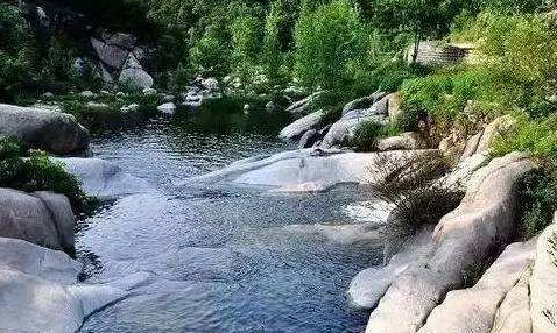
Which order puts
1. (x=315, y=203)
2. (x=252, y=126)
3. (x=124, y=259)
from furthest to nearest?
(x=252, y=126) > (x=315, y=203) > (x=124, y=259)

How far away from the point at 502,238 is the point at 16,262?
13784mm

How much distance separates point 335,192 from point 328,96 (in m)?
24.2

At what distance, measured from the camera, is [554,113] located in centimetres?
2020

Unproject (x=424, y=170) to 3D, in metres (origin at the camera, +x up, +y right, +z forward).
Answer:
(-0.18, 6.65, 28.64)

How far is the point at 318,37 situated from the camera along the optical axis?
53141 millimetres

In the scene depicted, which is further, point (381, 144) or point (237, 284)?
point (381, 144)

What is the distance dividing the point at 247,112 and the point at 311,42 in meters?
15.7

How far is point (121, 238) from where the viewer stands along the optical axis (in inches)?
931

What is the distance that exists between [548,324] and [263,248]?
469 inches

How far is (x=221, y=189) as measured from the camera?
31.4 meters

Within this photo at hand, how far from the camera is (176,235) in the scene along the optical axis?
78.3 feet

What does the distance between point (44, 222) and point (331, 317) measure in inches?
408

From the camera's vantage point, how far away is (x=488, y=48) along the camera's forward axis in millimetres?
21574

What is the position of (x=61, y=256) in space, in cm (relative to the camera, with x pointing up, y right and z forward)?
(-288, -693, 1956)

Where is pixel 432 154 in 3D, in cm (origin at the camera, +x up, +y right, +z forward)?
(64, 792, 3229)

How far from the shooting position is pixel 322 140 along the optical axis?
148 feet

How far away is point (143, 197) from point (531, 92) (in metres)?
18.4

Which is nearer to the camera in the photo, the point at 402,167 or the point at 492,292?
the point at 492,292

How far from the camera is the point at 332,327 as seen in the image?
620 inches

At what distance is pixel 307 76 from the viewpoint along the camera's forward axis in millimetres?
55138

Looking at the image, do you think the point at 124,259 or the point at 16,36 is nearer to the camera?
the point at 124,259

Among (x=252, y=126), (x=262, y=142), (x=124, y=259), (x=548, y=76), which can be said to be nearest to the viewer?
(x=548, y=76)
